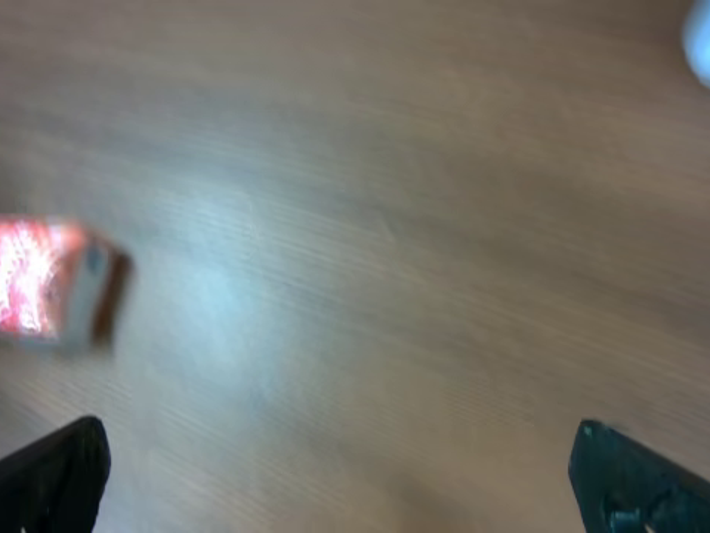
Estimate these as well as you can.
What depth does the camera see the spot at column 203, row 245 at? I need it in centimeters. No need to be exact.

24

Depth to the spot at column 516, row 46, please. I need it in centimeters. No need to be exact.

24

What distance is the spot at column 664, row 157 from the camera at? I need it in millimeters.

213

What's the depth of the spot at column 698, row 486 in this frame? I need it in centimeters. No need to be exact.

7

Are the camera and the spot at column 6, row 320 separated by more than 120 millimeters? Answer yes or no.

yes

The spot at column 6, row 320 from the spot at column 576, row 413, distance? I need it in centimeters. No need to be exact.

24

